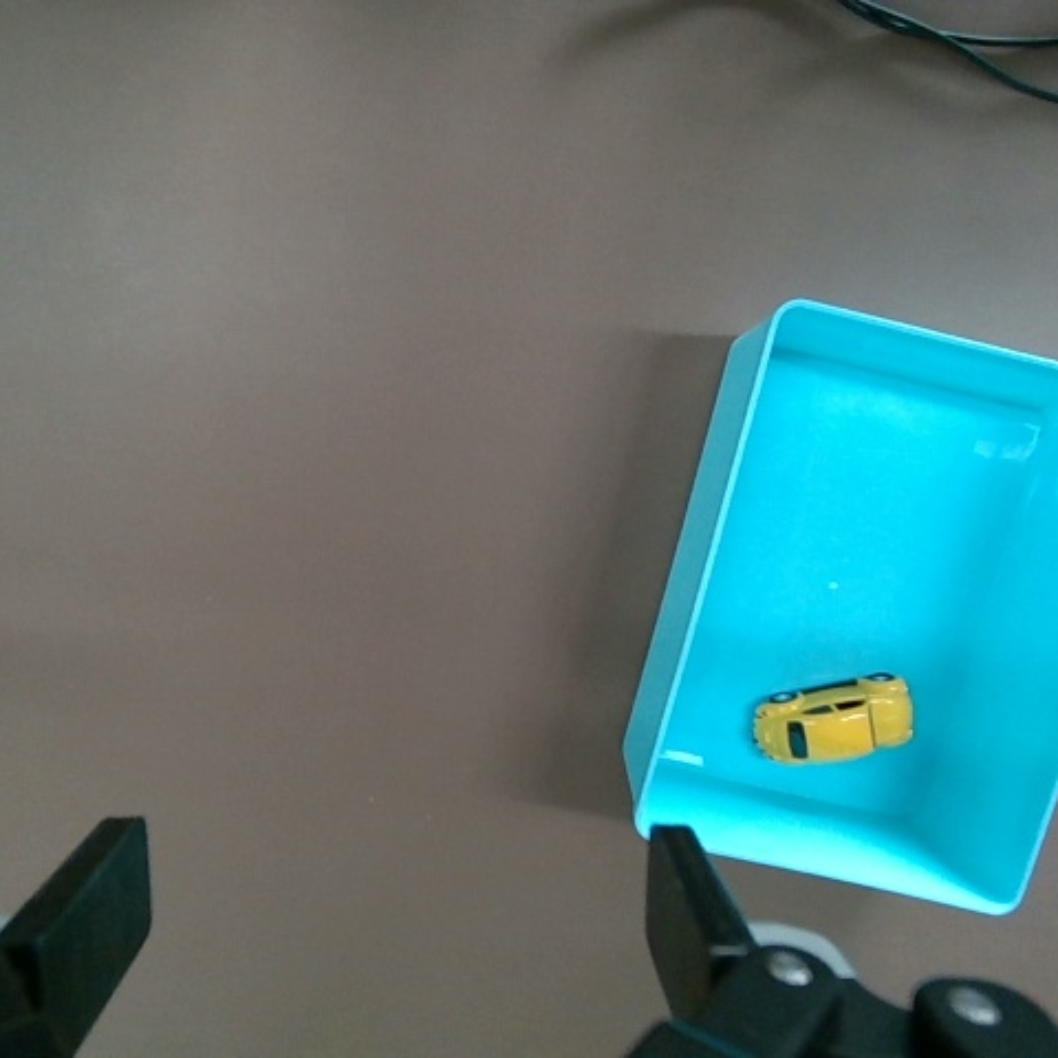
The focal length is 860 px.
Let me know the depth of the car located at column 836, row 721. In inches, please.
22.2 in

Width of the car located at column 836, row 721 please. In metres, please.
0.047 m

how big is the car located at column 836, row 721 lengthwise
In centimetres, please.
10.6 cm

